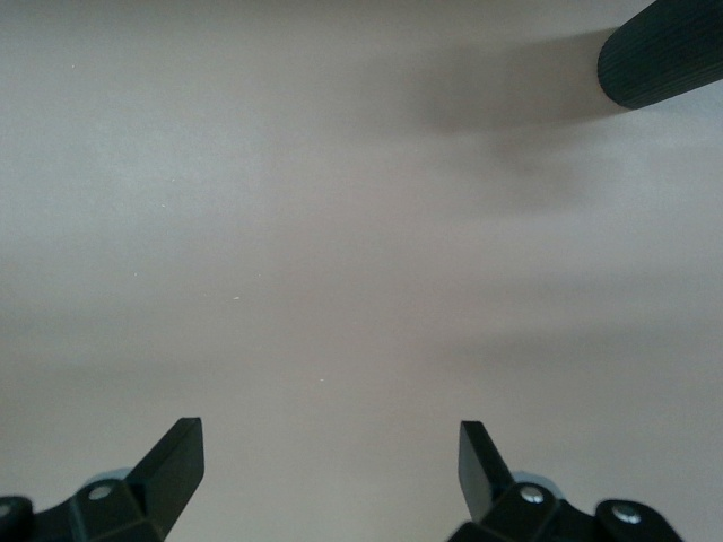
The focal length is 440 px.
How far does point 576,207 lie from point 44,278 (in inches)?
26.51

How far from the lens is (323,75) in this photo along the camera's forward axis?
510 mm

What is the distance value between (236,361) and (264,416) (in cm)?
8.3

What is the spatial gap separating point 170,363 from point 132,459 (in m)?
0.152

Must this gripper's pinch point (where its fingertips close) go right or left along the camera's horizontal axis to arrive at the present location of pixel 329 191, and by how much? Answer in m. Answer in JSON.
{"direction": "left", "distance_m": 0.032}

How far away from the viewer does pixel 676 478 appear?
1.923ft

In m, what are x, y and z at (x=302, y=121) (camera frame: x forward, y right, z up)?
(0.518, -0.074, 0.180)

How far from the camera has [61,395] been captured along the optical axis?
22.78 inches

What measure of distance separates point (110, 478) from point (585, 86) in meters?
0.581

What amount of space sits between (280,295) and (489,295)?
0.263 meters

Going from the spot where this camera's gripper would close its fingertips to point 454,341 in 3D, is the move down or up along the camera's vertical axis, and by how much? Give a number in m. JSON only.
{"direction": "down", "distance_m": 0.028}

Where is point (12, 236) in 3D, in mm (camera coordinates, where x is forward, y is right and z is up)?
(544, -442, 46)

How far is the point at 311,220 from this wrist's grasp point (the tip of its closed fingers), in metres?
0.397

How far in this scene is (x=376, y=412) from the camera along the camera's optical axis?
57.6 centimetres

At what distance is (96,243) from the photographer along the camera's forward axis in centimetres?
54.5

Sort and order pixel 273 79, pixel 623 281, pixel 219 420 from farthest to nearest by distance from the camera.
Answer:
pixel 219 420, pixel 623 281, pixel 273 79

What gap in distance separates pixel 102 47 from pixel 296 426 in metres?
0.521

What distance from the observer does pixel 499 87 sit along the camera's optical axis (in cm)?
51.0

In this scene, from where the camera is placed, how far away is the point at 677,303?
0.548 metres

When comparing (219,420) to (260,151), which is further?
(219,420)

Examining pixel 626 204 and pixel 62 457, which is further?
pixel 62 457

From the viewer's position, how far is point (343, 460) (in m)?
0.588

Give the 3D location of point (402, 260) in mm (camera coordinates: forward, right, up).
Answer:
(543, 47, 16)

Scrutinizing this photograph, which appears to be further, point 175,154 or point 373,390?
point 373,390

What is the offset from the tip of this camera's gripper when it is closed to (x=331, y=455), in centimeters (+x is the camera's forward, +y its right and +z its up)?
(42.3, -3.3, -18.7)

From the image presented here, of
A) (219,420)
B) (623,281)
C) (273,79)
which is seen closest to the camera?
(273,79)

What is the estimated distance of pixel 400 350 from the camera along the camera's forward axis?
0.562 meters
